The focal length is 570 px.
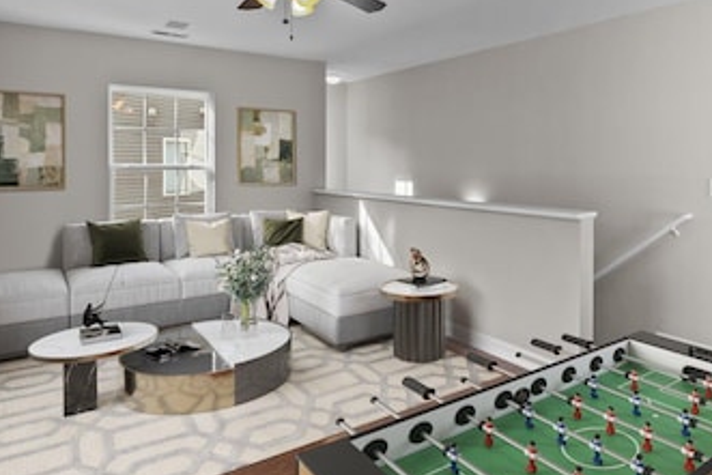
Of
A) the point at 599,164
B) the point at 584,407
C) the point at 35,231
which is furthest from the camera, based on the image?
the point at 35,231

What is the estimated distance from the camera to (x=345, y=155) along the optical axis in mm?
8819

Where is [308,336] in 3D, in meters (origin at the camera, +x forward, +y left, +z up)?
(4.94, 0.34, -0.77)

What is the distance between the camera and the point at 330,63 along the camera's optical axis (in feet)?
22.3

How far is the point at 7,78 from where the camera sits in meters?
5.27

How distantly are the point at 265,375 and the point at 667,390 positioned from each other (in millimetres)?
2450

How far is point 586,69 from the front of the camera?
4500 mm

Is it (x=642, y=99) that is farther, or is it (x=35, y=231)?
(x=35, y=231)

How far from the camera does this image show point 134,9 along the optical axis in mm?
4591

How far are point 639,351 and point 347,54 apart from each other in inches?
196

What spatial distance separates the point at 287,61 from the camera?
21.3 ft

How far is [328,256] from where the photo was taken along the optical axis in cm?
562

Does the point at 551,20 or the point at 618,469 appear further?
the point at 551,20

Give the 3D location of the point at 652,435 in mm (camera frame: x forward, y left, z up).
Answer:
(1554, -827, -540)

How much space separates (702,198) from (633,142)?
0.69m

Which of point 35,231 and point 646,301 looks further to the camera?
point 35,231

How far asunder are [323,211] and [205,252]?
122cm

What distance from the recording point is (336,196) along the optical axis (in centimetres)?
630

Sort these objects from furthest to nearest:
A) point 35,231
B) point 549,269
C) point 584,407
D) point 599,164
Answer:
point 35,231 > point 599,164 > point 549,269 > point 584,407

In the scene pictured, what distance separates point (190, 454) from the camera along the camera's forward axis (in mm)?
3138

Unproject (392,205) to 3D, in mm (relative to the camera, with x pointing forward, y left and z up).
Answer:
(5374, -375, 330)

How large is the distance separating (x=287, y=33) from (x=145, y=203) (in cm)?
224

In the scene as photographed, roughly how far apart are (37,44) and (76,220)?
162 cm
